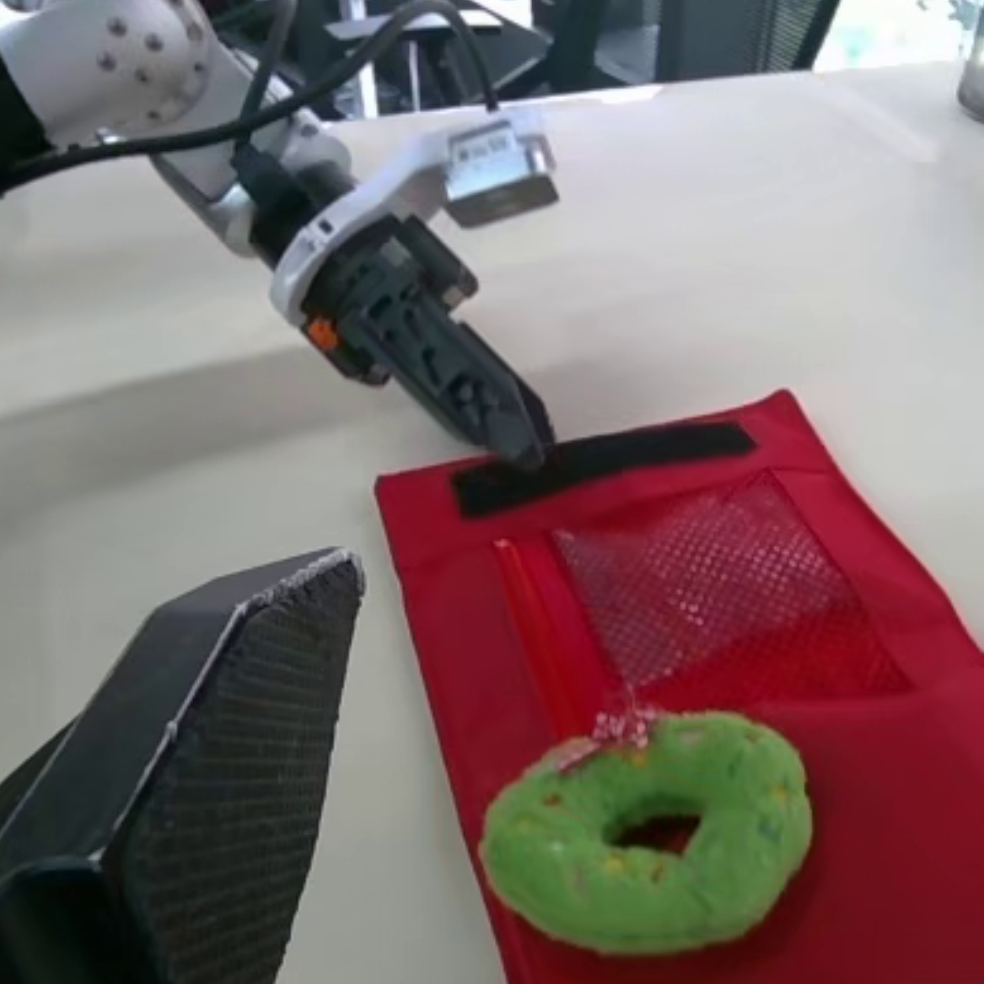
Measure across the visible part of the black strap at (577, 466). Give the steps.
Real size ~ 12.0 cm
Opposite edges: (458, 495), (741, 427)
Size in pixels = sqrt((741 - 458)**2 + (495 - 427)**2) = 291 px
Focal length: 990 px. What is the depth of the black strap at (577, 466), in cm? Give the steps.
Depth = focal length * real size / size in pixels = 990 * 12.0 / 291 = 40.8 cm
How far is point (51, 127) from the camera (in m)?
0.346
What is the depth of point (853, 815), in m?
0.269
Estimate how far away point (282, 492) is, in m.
0.378
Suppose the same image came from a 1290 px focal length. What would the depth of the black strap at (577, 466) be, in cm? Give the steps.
Depth = focal length * real size / size in pixels = 1290 * 12.0 / 291 = 53.2 cm
